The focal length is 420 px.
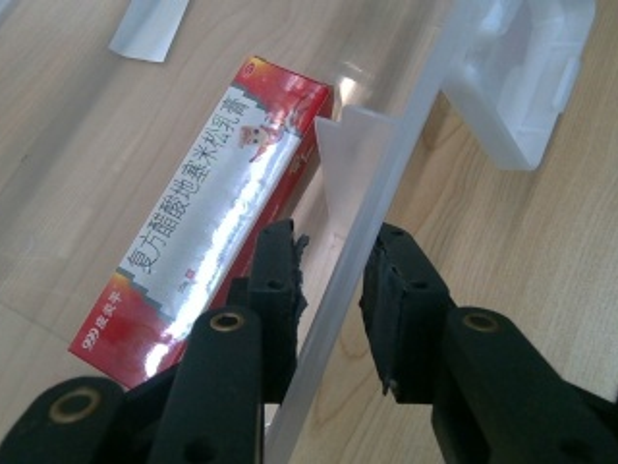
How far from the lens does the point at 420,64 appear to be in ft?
0.677

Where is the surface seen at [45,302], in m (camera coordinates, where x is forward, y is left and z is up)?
(0.183, 0.120, -0.032)

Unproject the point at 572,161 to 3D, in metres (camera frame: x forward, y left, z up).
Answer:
(0.188, -0.115, 0.031)

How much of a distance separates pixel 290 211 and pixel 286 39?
0.095 m

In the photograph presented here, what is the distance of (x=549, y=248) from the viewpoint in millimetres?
178

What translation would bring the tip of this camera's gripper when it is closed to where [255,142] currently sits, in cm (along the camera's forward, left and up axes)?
(5.3, 2.5, 4.4)

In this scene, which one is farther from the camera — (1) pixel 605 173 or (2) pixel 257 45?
(2) pixel 257 45

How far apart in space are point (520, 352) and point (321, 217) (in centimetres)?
12.7

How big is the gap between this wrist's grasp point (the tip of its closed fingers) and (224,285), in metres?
0.055

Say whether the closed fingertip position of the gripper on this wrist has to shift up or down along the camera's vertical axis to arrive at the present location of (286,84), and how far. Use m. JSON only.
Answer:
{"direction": "up", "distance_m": 0.069}

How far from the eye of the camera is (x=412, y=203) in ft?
0.613

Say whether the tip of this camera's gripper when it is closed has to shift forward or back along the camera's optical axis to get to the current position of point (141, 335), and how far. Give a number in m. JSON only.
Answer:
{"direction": "forward", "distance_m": 0.036}

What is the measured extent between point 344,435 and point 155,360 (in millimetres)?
77

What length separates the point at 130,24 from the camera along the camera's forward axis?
224mm

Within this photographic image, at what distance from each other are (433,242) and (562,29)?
8.8 cm

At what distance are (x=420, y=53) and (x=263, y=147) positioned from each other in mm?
100

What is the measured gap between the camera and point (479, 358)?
0.064 m

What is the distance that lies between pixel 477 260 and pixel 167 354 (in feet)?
0.422

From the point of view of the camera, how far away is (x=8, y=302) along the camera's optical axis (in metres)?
0.184

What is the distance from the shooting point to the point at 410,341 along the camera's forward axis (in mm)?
77

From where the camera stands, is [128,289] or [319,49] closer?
[128,289]

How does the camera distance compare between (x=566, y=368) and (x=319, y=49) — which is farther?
(x=319, y=49)

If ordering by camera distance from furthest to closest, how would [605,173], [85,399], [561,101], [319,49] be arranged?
[319,49]
[605,173]
[561,101]
[85,399]

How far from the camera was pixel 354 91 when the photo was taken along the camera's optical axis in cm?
20.4

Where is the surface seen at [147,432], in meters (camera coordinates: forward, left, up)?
(0.060, 0.024, -0.029)

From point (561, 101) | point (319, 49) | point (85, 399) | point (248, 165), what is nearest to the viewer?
point (85, 399)

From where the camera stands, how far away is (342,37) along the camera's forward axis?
0.700 ft
